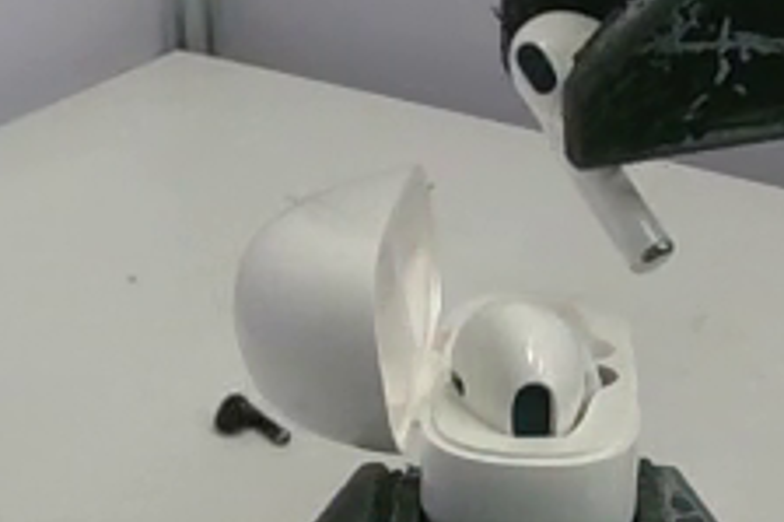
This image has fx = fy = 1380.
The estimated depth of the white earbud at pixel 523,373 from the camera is 12.6 centimeters.
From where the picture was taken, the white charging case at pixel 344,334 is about 12.6 centimeters away.
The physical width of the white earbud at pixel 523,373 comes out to 1.3 centimeters.
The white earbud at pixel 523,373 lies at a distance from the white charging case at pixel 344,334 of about 1.7 centimeters.
